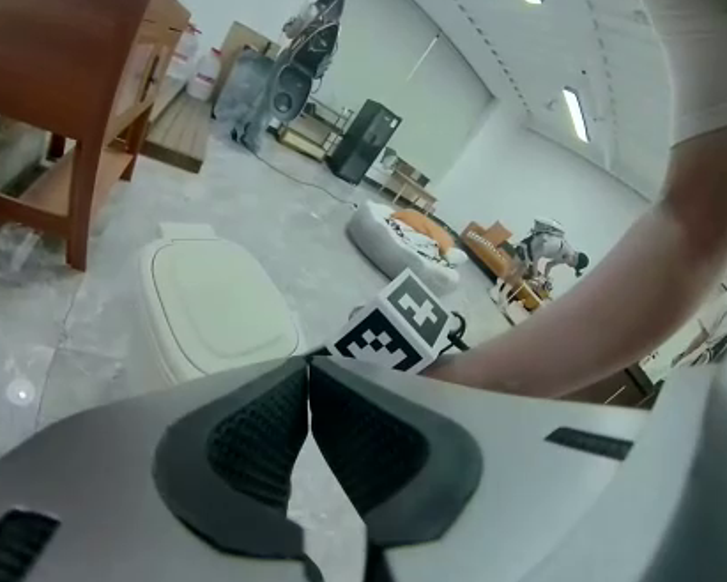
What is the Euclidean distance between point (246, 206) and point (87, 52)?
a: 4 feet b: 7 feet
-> a: 4 feet
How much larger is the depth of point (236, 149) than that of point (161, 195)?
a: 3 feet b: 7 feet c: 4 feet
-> a: 3 feet
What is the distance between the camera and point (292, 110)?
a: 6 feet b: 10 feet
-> a: 6 feet
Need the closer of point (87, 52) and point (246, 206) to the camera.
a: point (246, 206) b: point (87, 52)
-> b: point (87, 52)
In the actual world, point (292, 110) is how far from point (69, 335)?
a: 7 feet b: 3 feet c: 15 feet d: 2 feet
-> a: 7 feet
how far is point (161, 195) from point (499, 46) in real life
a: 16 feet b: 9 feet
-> a: 16 feet
